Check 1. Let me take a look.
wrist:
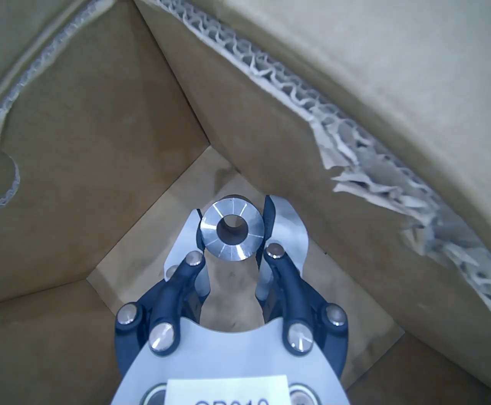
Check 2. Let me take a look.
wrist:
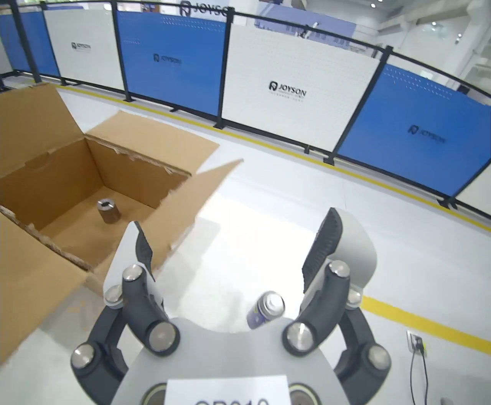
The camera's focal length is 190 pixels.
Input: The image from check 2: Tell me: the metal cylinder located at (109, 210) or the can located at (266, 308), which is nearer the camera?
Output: The can
